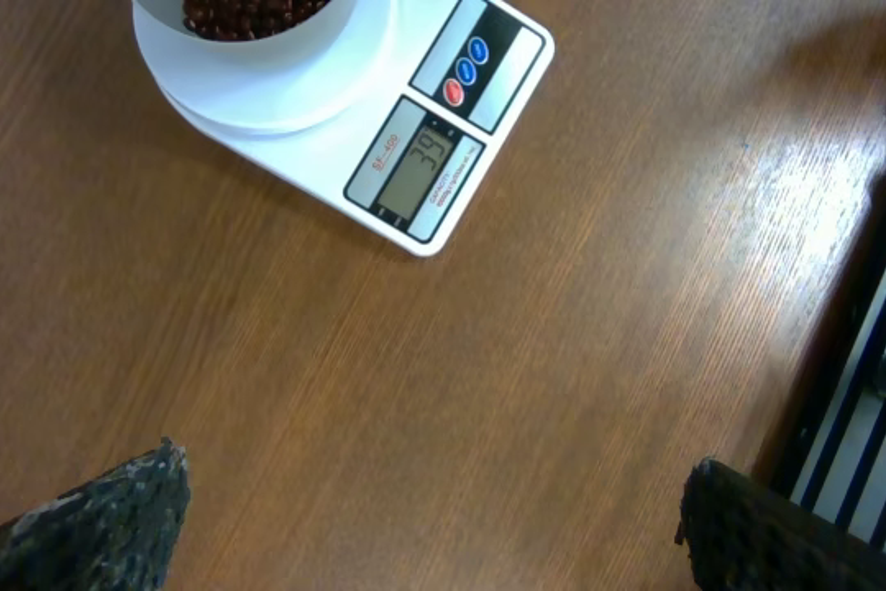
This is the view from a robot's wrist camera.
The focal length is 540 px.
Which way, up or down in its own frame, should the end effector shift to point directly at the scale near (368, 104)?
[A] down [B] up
B
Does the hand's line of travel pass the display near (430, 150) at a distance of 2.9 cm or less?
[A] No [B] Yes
B
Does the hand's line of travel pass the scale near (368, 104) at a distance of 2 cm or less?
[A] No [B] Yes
A
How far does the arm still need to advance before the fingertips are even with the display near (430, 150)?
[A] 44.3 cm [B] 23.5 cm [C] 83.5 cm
B
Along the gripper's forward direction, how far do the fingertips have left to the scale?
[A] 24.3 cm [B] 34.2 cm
A
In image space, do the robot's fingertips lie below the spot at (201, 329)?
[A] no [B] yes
B
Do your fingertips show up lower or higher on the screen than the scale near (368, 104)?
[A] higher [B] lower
B
